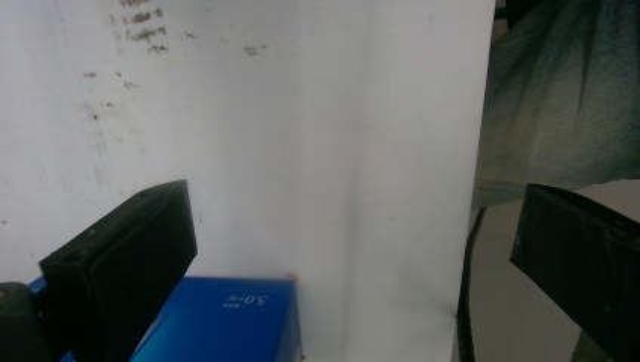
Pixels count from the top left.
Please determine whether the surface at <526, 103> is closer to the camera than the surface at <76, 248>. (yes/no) No
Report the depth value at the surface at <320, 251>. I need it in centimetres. 28.0 centimeters
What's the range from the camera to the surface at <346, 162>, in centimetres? 25.1 centimeters
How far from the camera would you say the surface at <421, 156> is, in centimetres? 24.5 centimeters
